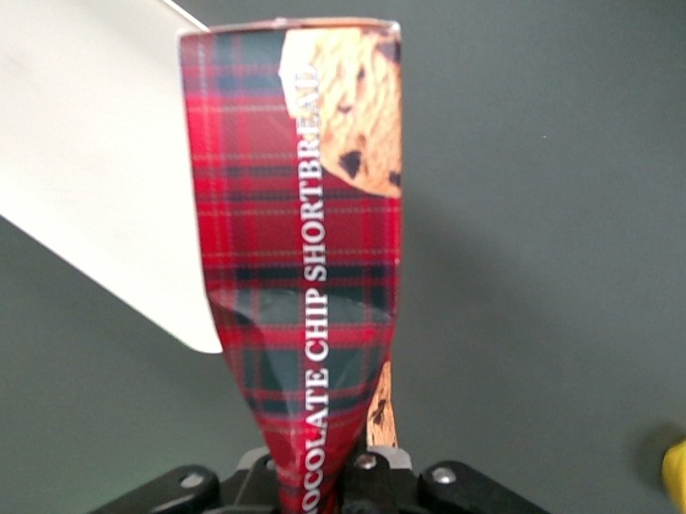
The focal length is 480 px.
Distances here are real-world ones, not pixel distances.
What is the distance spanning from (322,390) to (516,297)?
1.127 ft

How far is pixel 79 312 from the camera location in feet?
1.516

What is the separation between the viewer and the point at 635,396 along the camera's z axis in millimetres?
403

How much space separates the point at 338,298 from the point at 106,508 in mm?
68

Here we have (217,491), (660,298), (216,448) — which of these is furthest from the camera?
(216,448)

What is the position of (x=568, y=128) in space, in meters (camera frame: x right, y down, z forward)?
(0.172, -0.098, 0.356)

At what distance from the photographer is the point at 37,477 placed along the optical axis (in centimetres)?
52.8

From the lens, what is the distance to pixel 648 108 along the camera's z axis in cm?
34.3

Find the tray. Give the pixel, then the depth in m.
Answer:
[77, 185], 0.427 m

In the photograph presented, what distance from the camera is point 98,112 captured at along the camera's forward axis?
15.98 inches

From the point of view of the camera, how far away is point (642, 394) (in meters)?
0.401

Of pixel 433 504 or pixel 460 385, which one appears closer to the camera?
pixel 433 504

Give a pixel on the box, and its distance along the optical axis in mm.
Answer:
[304, 272], 89 mm

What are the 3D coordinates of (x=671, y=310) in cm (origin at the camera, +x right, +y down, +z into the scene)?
(27.2, 4.5, 37.9)

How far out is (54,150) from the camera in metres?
0.421

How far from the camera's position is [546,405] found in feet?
1.372

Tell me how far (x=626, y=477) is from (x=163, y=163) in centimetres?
50.0

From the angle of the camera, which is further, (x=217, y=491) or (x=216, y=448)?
(x=216, y=448)
